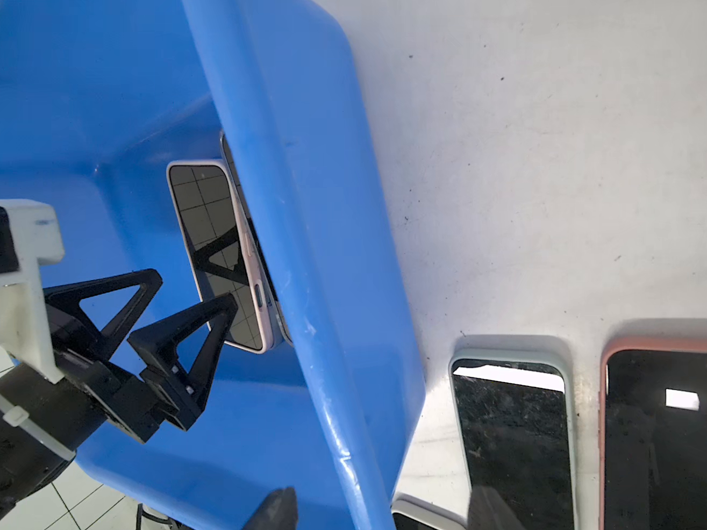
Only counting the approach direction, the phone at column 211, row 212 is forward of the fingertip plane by 242 mm.
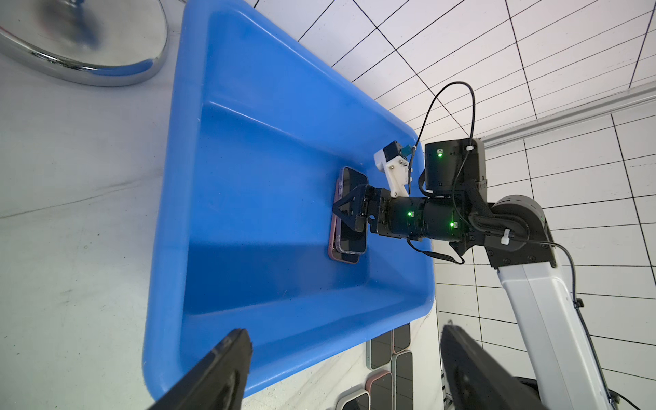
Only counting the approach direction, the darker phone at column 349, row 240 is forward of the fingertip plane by 281 mm.
